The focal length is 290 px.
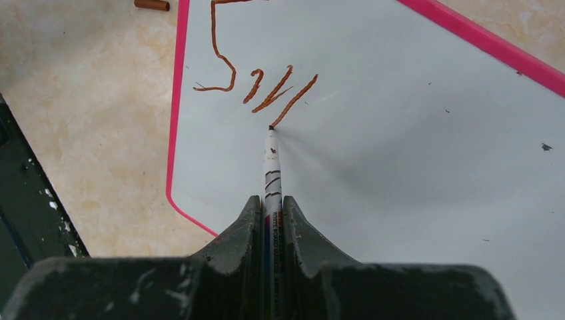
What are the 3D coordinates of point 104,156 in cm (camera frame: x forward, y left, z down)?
(35.1, 21.9, -0.7)

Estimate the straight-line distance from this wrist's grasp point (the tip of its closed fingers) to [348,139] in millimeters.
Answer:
56

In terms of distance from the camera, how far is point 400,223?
188 millimetres

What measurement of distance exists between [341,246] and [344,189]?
0.062 meters

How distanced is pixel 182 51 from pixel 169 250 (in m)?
0.252

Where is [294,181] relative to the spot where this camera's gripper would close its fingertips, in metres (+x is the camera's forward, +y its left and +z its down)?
(0.057, -0.012, -0.007)

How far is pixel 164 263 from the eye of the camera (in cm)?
3.4

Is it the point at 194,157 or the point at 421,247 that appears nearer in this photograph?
the point at 421,247

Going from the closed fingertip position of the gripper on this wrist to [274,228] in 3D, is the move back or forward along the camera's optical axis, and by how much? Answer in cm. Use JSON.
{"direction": "back", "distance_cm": 4.1}

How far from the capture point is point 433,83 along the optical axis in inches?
5.01

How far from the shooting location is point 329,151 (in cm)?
17.6

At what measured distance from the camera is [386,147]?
6.22 inches

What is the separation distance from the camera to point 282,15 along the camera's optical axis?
0.136 meters

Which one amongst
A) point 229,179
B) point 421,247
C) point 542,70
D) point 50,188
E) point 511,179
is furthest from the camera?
point 50,188

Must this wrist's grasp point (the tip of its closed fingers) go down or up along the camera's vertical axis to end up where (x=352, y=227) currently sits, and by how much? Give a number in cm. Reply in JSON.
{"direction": "down", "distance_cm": 2.7}

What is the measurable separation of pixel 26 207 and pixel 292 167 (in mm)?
356

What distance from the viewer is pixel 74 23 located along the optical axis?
1.185ft

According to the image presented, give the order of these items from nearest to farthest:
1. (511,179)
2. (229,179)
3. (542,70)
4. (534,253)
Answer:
(542,70) → (511,179) → (534,253) → (229,179)

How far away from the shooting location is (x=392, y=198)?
0.178 meters

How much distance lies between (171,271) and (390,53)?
127 mm

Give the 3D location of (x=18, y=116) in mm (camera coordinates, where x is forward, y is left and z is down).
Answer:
(357, 332, -57)

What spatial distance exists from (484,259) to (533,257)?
0.024 meters

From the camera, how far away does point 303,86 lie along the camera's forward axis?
0.511 ft

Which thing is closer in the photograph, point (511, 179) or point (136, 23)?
point (511, 179)

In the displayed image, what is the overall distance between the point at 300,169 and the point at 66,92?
0.338 meters

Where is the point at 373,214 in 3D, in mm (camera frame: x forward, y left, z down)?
(193, -61, 35)

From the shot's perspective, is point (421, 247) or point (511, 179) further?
point (421, 247)
